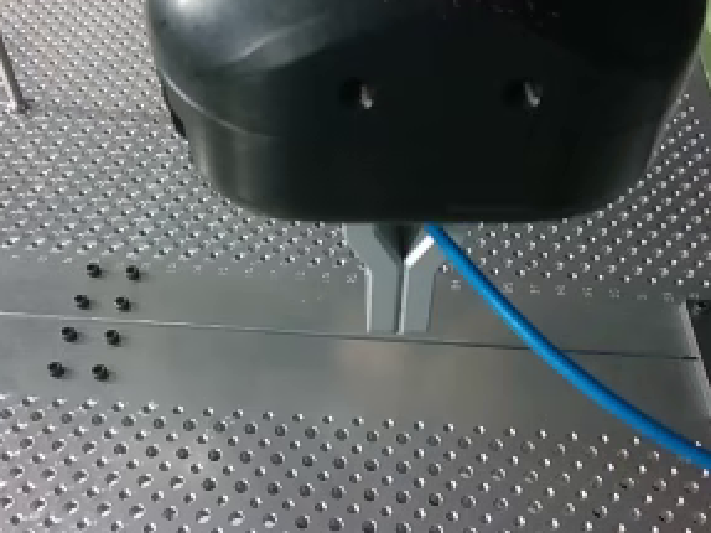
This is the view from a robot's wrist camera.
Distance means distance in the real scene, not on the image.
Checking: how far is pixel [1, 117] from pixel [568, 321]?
20.9 inches
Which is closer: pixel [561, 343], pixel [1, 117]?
pixel [561, 343]
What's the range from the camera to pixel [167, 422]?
19.3 inches
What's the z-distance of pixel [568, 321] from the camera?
21.9 inches
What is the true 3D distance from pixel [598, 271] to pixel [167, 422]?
13.5 inches
